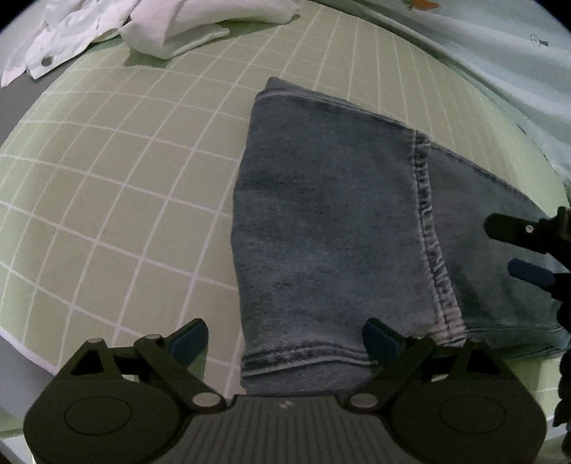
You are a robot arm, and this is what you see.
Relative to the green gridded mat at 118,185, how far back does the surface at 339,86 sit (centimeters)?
8.9
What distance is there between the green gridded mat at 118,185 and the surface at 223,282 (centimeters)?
11.0
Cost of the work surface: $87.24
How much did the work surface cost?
The work surface cost $87.24.
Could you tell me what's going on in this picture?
A dark grey garment that looks like a pair of shorts is lying on a pale green mat marked with a grid. Black gripper parts reach in from the bottom and right edges, with one at the garment's lower hem. Some white fabric is bunched up near the top left.
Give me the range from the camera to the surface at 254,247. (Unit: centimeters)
15.6
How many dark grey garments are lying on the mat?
Just one
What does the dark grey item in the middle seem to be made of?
Woven fabric, perhaps cotton
